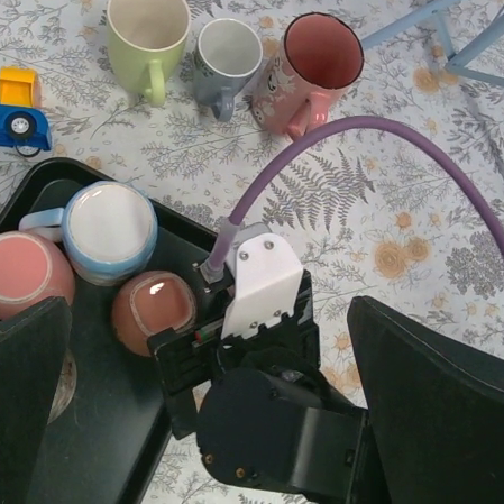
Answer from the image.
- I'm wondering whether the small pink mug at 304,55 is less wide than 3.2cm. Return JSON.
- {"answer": false}
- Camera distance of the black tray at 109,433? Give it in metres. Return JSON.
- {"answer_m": 0.459}
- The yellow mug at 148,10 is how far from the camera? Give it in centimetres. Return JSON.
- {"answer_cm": 49.3}
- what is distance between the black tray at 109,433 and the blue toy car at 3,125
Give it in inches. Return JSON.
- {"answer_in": 12.2}
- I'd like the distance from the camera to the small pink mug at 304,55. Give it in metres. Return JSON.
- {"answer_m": 0.520}
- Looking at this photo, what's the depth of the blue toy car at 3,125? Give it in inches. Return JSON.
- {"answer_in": 17.8}
